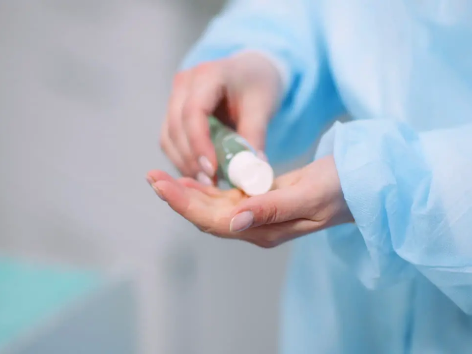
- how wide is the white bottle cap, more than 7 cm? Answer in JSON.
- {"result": false}
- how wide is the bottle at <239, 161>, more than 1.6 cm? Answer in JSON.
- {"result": true}
